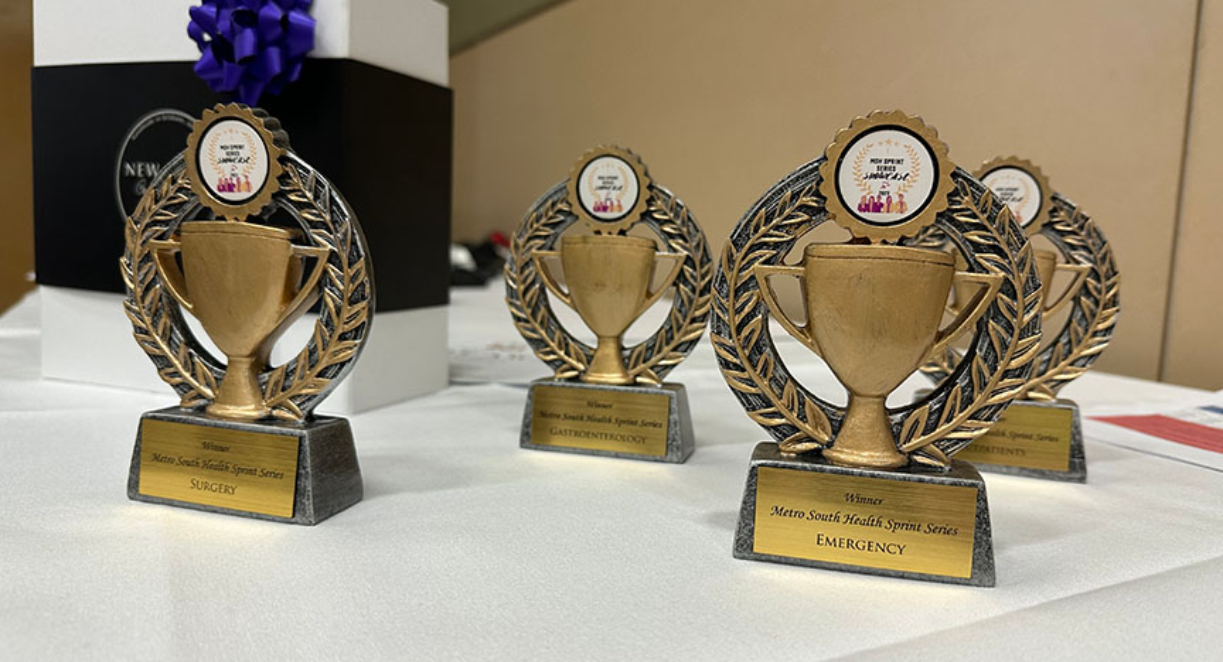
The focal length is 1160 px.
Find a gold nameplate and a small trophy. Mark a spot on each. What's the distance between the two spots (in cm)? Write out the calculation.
Gold nameplate: pixel (865, 521), depth: about 29.9 cm
Small trophy: pixel (872, 348), depth: about 30.2 cm
Difference in the image plane: about 4.4 cm
Depth difference = 30.2 - 29.9 = 0.3 cm
Total distance = sqrt(difference in the image plane^2 + depth difference^2) = sqrt(4.4^2 + 0.3^2) = 4.4 cm
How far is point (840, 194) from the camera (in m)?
0.31
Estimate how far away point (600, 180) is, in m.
0.42
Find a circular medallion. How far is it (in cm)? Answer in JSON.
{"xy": [886, 176], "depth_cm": 30.2}
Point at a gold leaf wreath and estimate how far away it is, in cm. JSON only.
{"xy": [917, 422], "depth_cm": 31.1}
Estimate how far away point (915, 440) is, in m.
0.31
